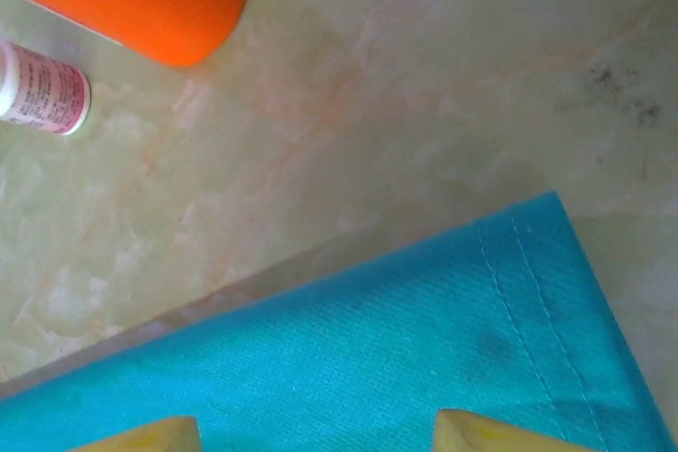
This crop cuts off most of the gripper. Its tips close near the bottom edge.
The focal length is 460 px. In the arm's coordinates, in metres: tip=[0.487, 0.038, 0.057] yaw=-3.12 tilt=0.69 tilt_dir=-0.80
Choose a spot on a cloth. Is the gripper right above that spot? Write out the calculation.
Cloth: at (316, 387)
Spot straight below the gripper: (382, 392)
Offset right in the image: about -0.019 m
Offset up in the image: about -0.001 m
Image right, in the arm's axes = (cos(yaw), sin(yaw)) = (cos(-3.12), sin(-3.12)) = (-1.000, -0.022)
Image up, in the arm's axes = (-sin(yaw), cos(yaw)) = (0.022, -1.000)
Move = offset right * image right + offset up * image up = -0.019 * (-1.000, -0.022) + (-0.001) * (0.022, -1.000) = (0.019, 0.001) m
Target = tip + move = (0.487, 0.038) + (0.019, 0.001) = (0.506, 0.039) m
Distance to move = sqrt(0.019^2 + 0.001^2) = 0.019 m
Lined up (within 0.02 m)? 0.019 < 0.02, so yes
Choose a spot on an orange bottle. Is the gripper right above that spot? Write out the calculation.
Orange bottle: at (173, 19)
Spot straight below the gripper: (382, 392)
Offset right in the image: about -0.053 m
Offset up in the image: about 0.111 m
Image right, in the arm's axes = (cos(yaw), sin(yaw)) = (cos(-3.12), sin(-3.12)) = (-1.000, -0.022)
Image up, in the arm's axes = (-sin(yaw), cos(yaw)) = (0.022, -1.000)
Move = offset right * image right + offset up * image up = -0.053 * (-1.000, -0.022) + 0.111 * (0.022, -1.000) = (0.055, -0.110) m
Target = tip + move = (0.487, 0.038) + (0.055, -0.110) = (0.542, -0.072) m
Distance to move = sqrt(0.055^2 + (-0.110)^2) = 0.123 m
Lined up (within 0.02 m)? 0.123 >= 0.02, so no
